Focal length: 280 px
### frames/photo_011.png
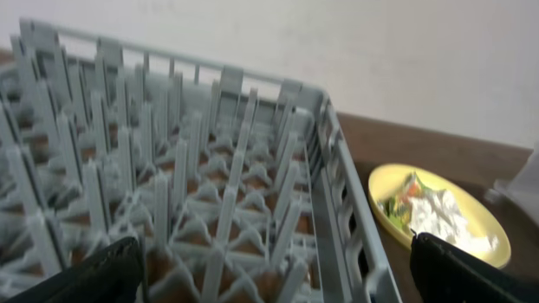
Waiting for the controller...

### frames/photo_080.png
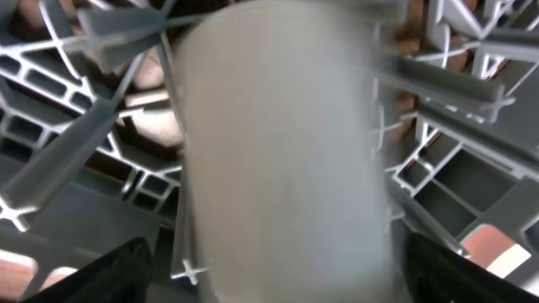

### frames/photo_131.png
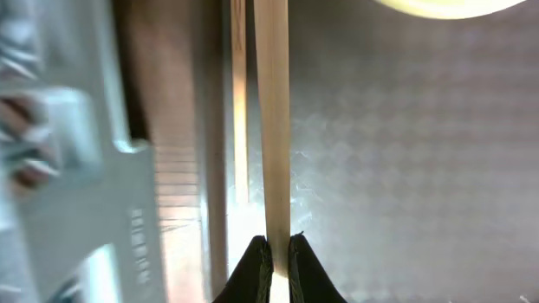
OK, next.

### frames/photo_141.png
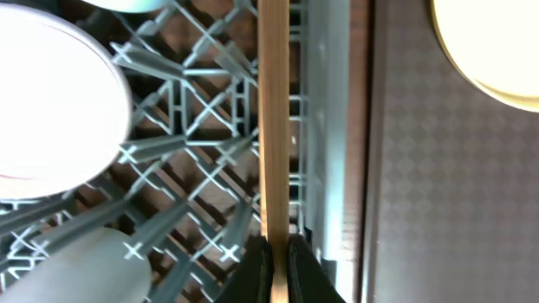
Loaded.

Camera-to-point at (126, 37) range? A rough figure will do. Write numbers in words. Twenty-two centimetres.
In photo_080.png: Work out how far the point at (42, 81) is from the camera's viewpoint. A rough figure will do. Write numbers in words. Thirteen centimetres.
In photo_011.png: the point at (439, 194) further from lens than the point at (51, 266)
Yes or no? Yes.
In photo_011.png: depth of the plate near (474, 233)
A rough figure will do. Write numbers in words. Thirty-seven centimetres.
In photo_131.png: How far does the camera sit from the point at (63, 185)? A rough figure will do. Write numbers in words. Ten centimetres.
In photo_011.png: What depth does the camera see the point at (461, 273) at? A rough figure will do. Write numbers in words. Seven centimetres.
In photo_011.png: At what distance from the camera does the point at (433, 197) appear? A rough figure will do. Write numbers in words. Thirty-nine centimetres.
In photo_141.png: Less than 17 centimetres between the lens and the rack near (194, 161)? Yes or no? No.
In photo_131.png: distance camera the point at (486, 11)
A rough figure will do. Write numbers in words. Fifteen centimetres.
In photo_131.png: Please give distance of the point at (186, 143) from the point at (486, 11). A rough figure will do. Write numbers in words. Eighteen centimetres.
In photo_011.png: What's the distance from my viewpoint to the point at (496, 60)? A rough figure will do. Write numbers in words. Fifty-nine centimetres.
